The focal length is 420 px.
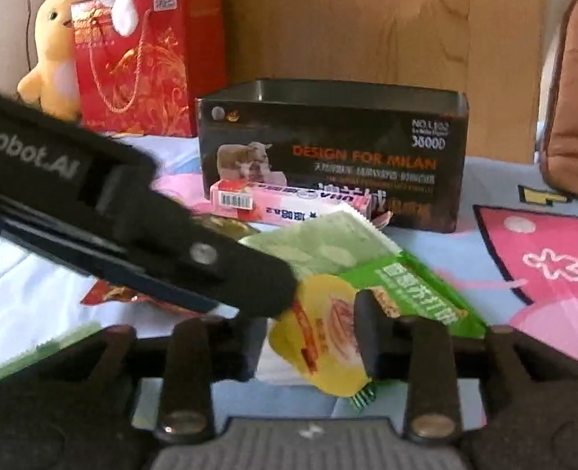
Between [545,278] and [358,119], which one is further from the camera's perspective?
[358,119]

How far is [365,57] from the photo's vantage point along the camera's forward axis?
1.575ft

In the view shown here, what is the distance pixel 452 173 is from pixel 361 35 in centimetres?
29.1

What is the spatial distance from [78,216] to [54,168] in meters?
0.010

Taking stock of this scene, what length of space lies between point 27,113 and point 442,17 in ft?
1.540

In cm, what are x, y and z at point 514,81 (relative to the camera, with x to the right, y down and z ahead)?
(26.3, -17.5, 41.6)

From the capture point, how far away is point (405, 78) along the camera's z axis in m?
0.475

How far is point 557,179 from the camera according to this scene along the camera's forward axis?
0.357 metres

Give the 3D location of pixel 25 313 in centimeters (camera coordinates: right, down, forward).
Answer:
(-15.8, 4.9, 21.5)

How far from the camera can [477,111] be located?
0.455 meters

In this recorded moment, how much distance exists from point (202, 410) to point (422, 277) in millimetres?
166

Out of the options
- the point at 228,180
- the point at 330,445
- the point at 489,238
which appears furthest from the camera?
the point at 228,180

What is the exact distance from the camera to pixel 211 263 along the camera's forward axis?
0.104 metres

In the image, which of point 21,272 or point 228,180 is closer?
point 21,272

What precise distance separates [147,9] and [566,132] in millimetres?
525

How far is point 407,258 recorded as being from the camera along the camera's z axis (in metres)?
0.221

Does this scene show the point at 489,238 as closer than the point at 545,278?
No

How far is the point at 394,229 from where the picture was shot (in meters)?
0.287

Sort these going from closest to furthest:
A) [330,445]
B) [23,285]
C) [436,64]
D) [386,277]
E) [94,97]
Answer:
[330,445], [386,277], [23,285], [436,64], [94,97]

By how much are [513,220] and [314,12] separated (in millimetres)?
354

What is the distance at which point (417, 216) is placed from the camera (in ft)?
0.924

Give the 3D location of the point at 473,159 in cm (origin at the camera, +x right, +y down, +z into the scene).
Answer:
(20.0, -8.0, 42.2)

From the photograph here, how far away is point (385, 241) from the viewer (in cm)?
24.1
